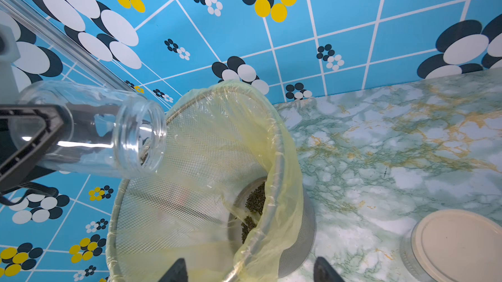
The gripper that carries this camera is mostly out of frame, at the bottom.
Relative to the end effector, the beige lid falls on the right.
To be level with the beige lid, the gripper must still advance 8.7 cm.
